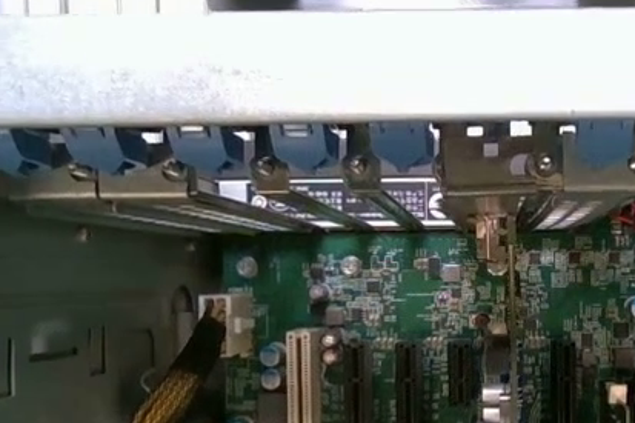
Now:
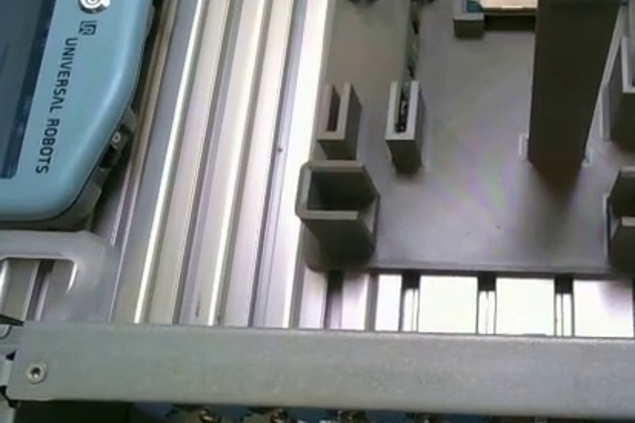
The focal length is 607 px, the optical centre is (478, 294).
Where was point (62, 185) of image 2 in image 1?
out of view
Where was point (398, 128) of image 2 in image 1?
out of view
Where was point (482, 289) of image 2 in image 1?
hidden
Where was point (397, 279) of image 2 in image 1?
hidden
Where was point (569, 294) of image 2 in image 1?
hidden
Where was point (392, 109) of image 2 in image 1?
out of view
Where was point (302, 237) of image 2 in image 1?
out of view
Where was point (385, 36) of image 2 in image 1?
out of view
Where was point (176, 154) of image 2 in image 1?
out of view
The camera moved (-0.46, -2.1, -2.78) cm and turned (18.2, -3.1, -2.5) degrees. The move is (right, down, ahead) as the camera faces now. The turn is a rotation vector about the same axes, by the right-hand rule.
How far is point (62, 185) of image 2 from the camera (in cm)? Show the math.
Match in image 1: out of view, so can't triangulate
Depth: about 30.4 cm
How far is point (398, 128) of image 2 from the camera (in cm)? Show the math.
Match in image 1: out of view, so can't triangulate
Depth: about 31.1 cm
